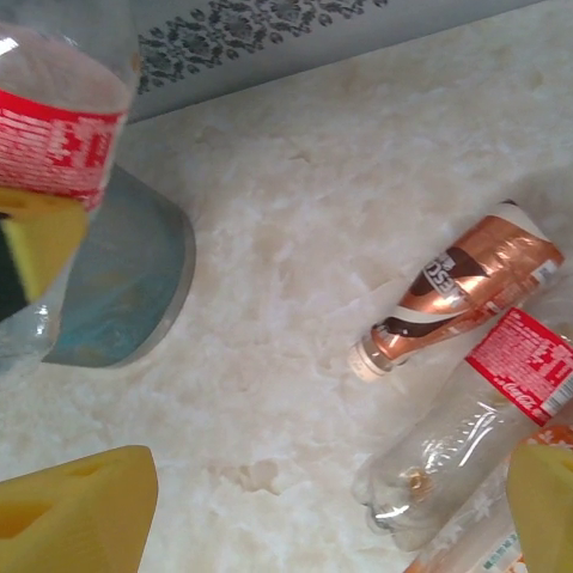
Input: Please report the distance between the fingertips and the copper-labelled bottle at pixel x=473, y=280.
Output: 232 millimeters.
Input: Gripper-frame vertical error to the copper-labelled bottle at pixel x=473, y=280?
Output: 53 millimeters down.
